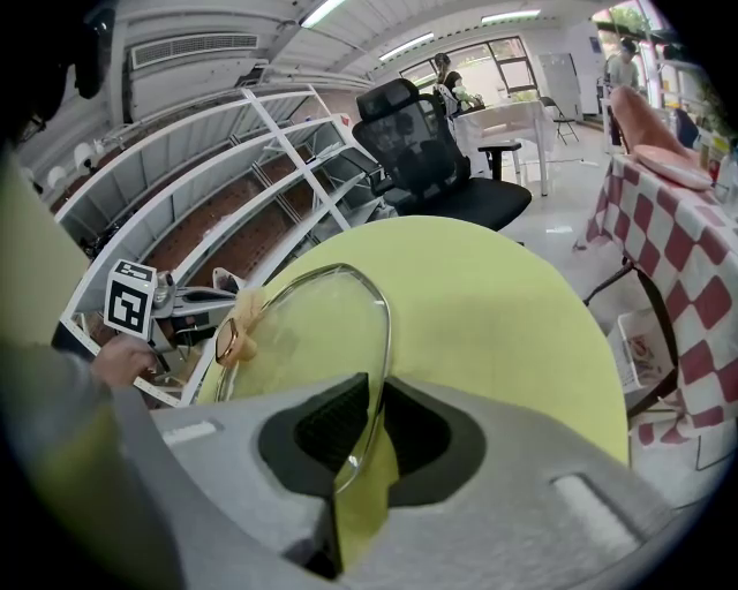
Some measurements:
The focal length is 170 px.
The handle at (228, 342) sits fourteen centimetres from the camera.
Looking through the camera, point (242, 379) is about nineteen centimetres away.
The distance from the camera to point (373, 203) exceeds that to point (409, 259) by two hundred thirty centimetres.
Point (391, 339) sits thirteen centimetres from the camera.
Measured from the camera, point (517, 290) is ten centimetres away.
